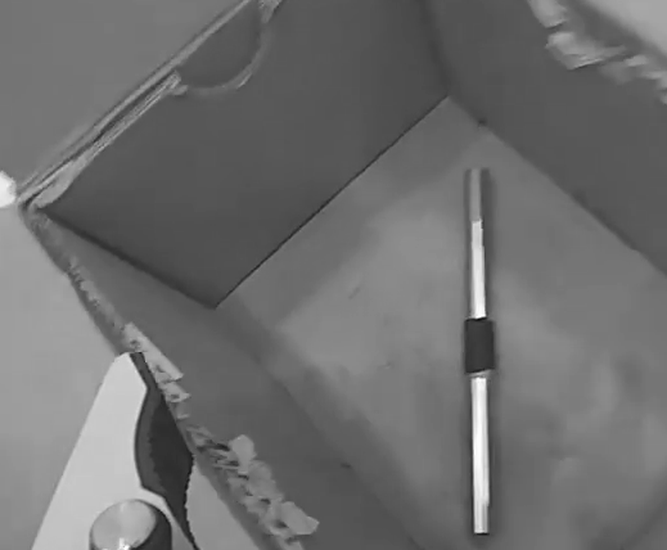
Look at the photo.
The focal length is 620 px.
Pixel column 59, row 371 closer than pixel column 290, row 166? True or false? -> true
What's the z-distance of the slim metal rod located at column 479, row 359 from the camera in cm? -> 35.0 cm
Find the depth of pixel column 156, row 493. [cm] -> 9.5 cm
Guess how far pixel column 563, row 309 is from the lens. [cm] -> 35.8 cm
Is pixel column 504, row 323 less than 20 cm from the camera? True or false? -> false
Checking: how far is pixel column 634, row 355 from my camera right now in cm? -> 33.4 cm
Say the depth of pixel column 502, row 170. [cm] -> 40.2 cm
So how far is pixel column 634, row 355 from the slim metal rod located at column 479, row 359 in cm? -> 9.1 cm
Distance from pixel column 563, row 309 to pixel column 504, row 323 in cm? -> 3.7 cm
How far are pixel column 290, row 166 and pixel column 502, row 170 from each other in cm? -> 13.4 cm
